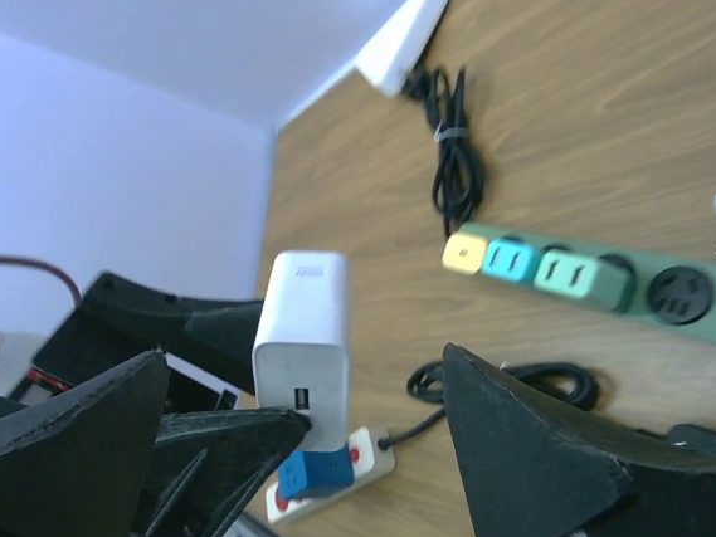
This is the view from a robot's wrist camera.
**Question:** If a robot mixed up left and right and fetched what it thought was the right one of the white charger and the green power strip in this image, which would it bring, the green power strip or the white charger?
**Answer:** the white charger

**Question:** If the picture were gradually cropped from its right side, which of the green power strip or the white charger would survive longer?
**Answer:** the white charger

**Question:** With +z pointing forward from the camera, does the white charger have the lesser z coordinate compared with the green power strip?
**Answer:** yes

